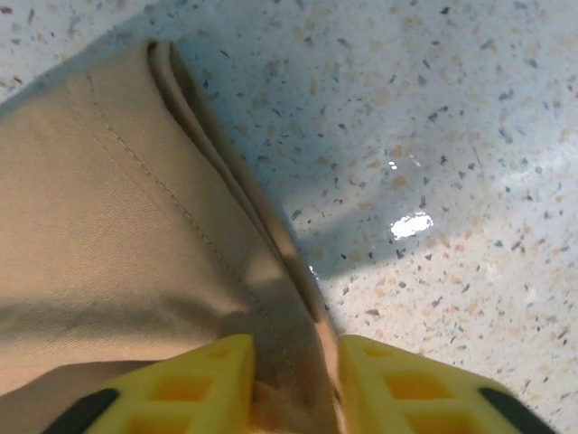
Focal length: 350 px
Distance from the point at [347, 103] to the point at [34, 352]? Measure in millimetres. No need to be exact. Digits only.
113
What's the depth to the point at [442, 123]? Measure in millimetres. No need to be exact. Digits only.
92
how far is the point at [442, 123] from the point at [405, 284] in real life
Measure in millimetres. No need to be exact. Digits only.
50
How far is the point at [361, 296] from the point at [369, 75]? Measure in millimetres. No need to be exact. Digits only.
66
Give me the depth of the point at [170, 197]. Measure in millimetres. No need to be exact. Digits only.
87
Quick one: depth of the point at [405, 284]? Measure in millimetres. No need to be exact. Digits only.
112
